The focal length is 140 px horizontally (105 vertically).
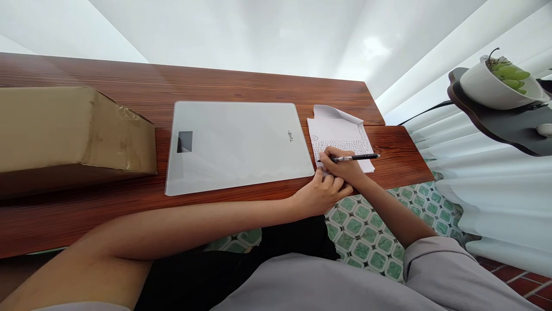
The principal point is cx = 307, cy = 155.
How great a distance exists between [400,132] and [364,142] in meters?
0.166

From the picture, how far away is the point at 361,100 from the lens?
0.465 metres

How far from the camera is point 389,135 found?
16.96 inches

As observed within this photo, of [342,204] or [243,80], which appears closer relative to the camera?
[243,80]

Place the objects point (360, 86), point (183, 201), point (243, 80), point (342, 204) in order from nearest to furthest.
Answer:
point (183, 201), point (243, 80), point (360, 86), point (342, 204)

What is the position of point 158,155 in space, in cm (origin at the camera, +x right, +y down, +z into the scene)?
(-28.6, 0.0, 26.1)

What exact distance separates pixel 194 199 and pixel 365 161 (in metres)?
0.376

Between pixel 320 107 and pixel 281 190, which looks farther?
pixel 320 107

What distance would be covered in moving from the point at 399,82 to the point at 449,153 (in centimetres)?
75.1

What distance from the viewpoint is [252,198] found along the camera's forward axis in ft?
0.877

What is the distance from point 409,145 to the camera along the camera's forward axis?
0.434 m

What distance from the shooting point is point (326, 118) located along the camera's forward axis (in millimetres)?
389

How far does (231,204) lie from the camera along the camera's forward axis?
0.709 feet

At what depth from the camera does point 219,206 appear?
0.683ft

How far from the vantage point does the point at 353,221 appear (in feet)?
2.565

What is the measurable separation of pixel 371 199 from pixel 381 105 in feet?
1.664

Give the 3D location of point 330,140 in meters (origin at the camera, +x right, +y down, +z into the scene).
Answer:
(0.059, -0.053, 0.361)

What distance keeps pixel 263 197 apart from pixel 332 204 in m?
0.140

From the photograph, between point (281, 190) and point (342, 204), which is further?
point (342, 204)

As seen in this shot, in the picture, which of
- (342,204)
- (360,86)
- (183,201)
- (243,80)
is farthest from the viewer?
(342,204)

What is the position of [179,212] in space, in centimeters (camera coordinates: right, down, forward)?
(-17.8, 10.4, 19.0)

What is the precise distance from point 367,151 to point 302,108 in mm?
241

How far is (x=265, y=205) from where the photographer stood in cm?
22.8
